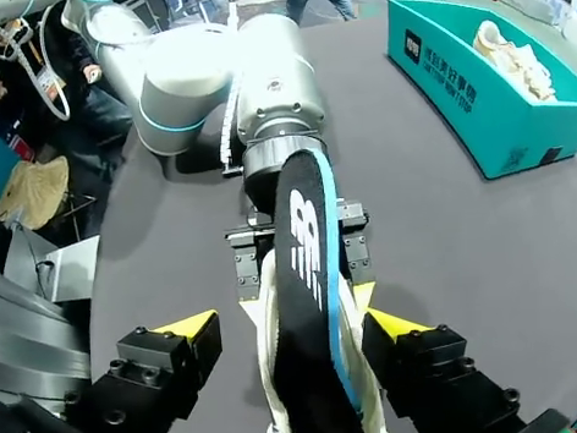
> Order the spot at <242, 43> and the spot at <143, 220> by distance to the camera: which is closest? Answer in a sentence.
Between the spot at <143, 220> and the spot at <242, 43>, the nearer to the camera turns out to be the spot at <242, 43>.
> Say which is more distant from the camera: the spot at <76, 302> or the spot at <360, 312>. Answer in a sentence.
Between the spot at <76, 302> and the spot at <360, 312>, the more distant from the lens is the spot at <76, 302>.
> what depth is the spot at <276, 132> at
Answer in a sentence.
As far as I can tell, the spot at <276, 132> is 22.3 cm from the camera.
